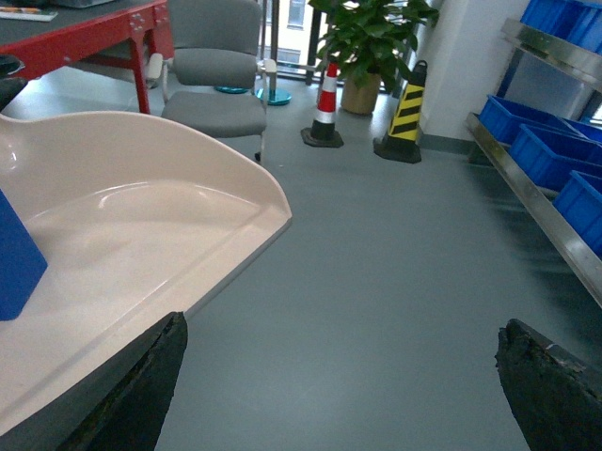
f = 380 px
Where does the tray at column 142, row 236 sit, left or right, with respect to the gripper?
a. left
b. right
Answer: a
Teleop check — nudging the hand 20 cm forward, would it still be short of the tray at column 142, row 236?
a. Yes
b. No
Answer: b
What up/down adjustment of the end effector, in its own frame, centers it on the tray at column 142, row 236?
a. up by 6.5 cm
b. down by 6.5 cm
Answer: b
